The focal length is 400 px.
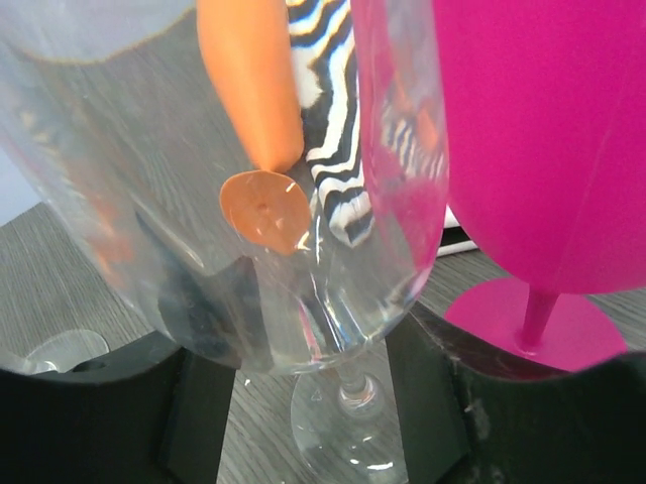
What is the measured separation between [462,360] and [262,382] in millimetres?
134

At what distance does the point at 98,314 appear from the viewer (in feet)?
0.81

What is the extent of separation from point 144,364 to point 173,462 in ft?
0.07

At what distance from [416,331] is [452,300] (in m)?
0.11

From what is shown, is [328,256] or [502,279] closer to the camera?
[328,256]

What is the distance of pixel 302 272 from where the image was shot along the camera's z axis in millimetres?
79

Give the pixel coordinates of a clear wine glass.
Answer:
(201, 201)

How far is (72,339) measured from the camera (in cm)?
23.6

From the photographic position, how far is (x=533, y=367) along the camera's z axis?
70 mm

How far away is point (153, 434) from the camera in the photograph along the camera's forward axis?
0.224 feet

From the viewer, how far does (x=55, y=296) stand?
0.878ft

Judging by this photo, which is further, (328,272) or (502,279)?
(502,279)

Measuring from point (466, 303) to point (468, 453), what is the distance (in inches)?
5.25

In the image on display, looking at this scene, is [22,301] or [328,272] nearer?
[328,272]

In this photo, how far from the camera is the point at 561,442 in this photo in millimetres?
46

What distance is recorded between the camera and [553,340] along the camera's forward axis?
16.9 centimetres

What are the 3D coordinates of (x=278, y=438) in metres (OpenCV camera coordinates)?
(-0.017, 0.084, 0.172)

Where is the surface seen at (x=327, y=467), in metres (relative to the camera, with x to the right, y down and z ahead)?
(0.004, 0.090, 0.160)
